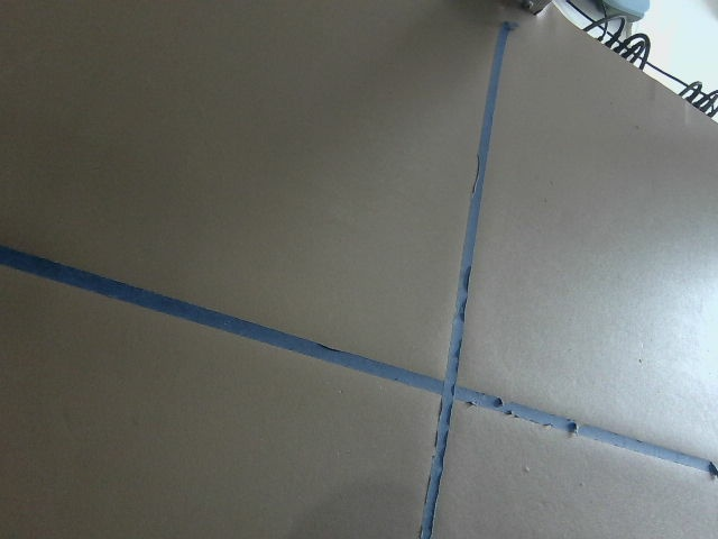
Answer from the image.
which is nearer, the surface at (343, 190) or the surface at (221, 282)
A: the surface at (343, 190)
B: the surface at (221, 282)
B: the surface at (221, 282)
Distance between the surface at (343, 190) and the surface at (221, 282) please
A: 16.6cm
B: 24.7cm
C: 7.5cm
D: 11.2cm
D: 11.2cm
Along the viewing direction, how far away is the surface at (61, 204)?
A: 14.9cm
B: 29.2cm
B: 29.2cm
